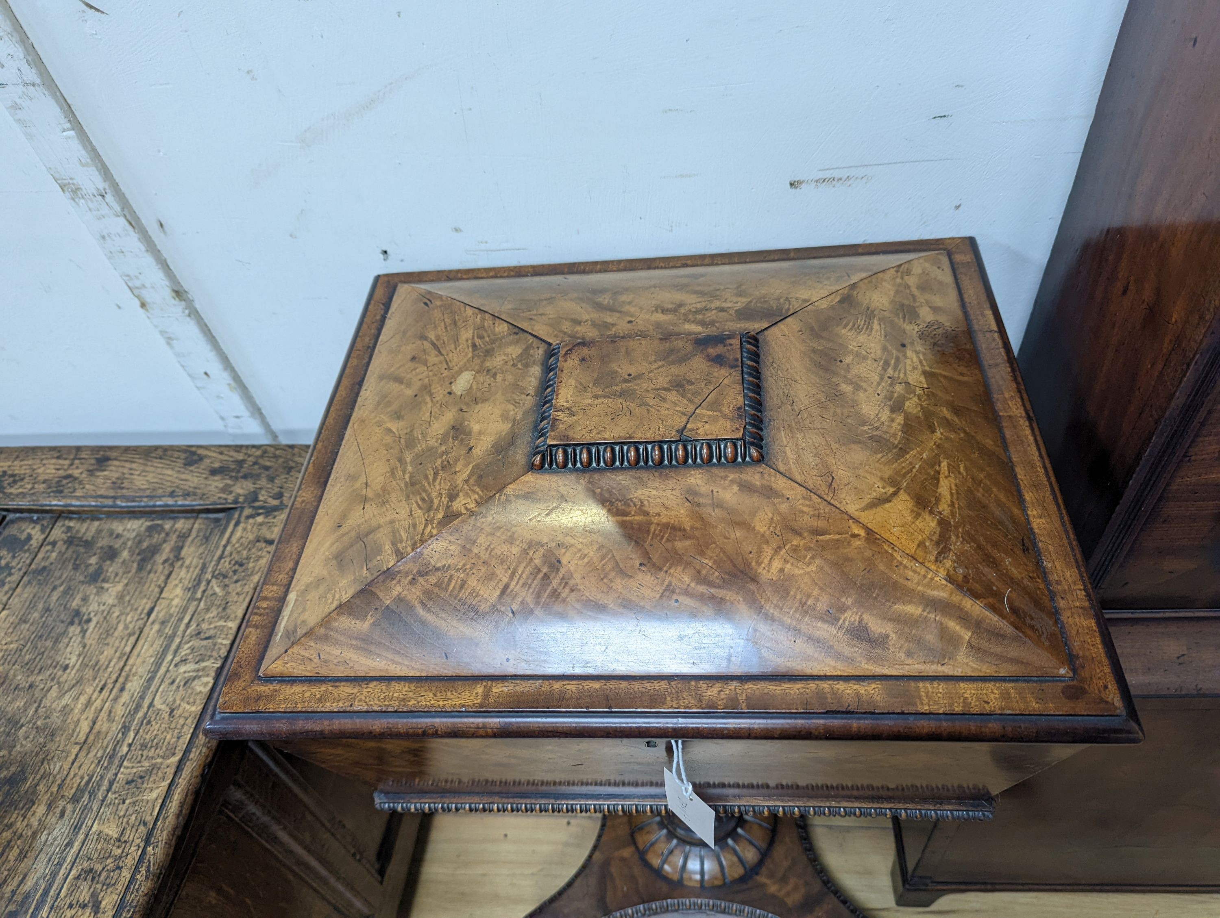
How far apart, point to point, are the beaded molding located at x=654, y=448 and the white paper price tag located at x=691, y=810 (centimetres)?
21.1 centimetres.
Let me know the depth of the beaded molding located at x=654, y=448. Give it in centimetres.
54.2 centimetres.
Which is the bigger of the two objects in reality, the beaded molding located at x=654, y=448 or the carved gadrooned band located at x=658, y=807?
The carved gadrooned band.
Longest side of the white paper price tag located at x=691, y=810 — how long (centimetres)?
5.3 centimetres.
